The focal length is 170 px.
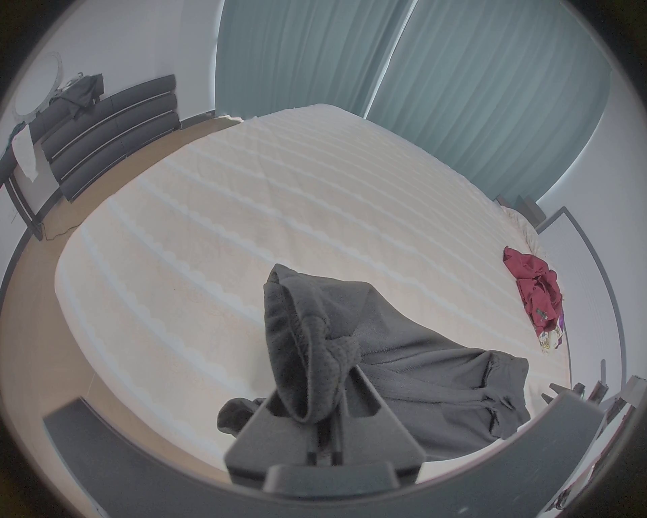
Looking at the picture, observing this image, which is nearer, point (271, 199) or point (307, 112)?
point (271, 199)

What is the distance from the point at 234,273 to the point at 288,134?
0.499m

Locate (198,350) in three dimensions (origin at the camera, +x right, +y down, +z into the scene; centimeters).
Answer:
(-13.4, 9.9, 15.1)

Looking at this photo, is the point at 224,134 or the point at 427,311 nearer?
the point at 427,311

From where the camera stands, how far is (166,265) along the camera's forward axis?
0.184 metres

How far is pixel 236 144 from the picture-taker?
15.10 inches

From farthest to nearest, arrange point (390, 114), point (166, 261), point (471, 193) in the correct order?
point (390, 114)
point (471, 193)
point (166, 261)

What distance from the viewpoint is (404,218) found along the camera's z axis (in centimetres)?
38.6

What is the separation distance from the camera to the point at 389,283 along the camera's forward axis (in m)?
0.273

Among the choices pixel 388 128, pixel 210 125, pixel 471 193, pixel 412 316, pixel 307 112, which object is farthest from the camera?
pixel 210 125

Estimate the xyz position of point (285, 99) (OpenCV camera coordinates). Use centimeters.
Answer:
(-33.3, -143.4, 120.6)

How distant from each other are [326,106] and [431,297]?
120.4 centimetres

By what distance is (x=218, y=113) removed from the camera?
1436mm

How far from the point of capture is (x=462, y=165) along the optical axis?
111.7cm

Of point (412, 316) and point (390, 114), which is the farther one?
point (390, 114)

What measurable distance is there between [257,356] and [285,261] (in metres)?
0.128

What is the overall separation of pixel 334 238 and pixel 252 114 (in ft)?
6.438

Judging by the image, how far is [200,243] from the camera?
0.216 metres

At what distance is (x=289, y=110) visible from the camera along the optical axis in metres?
0.663

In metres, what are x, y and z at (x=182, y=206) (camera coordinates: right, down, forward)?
(-0.235, -0.088, 0.239)

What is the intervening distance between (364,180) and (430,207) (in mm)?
225

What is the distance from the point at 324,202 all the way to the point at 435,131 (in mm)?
1427

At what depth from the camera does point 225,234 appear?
23.7cm
